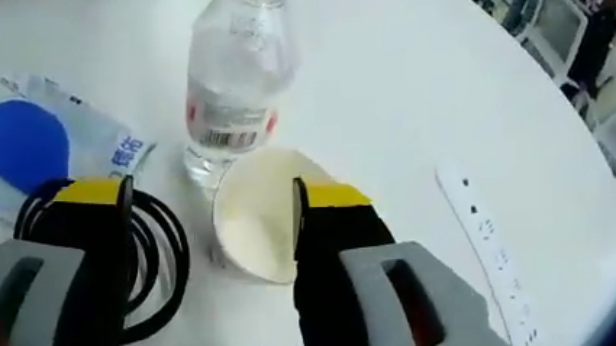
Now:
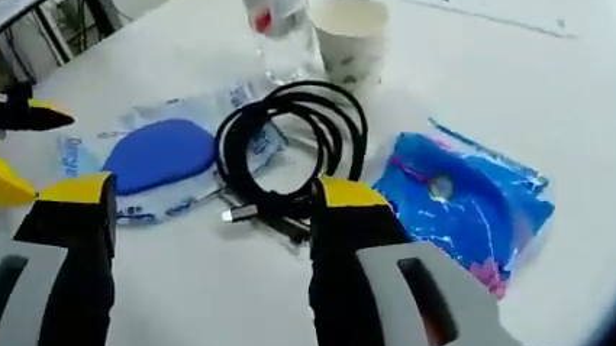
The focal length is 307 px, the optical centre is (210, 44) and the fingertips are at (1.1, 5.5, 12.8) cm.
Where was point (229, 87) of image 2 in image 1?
[132, 133]
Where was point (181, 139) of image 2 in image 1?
[42, 147]
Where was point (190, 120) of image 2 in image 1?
[66, 134]
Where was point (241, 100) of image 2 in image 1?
[122, 160]
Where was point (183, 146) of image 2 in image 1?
[37, 155]
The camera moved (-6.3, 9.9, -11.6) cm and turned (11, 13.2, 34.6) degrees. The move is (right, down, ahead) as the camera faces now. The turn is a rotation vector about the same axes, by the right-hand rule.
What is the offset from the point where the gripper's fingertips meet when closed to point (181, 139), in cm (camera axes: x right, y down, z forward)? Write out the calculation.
Match in image 1: (42, 147)
Lens distortion: too large to triangulate
Depth by eye ≈ 26.4 cm
Right of the camera ≈ -2.5 cm
Down from the camera ≈ 8.6 cm
From the fingertips = (right, down, depth) − fingertips = (-2.5, 8.6, 26.4) − (1.1, 5.5, 12.8) = (-3.6, 3.1, 13.6) cm
Between the fingers? no
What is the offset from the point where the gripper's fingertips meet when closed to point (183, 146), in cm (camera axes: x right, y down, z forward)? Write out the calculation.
Match in image 1: (37, 155)
Lens distortion: too large to triangulate
Depth by eye ≈ 25.7 cm
Right of the camera ≈ -2.4 cm
Down from the camera ≈ 9.0 cm
From the fingertips = (right, down, depth) − fingertips = (-2.4, 9.0, 25.7) − (1.1, 5.5, 12.8) = (-3.5, 3.5, 12.9) cm
Between the fingers? no
